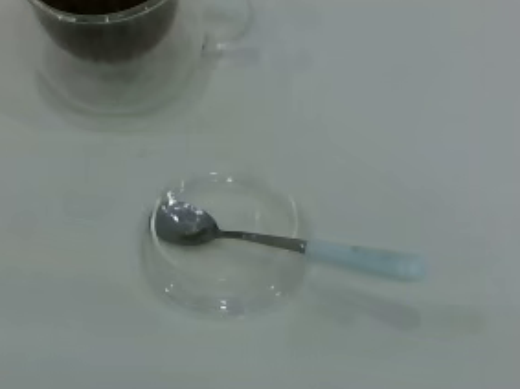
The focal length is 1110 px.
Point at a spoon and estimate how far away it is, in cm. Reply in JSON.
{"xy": [180, 222], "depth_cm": 56.9}
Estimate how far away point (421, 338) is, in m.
0.54
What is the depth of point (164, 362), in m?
0.53
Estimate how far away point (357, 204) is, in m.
0.58
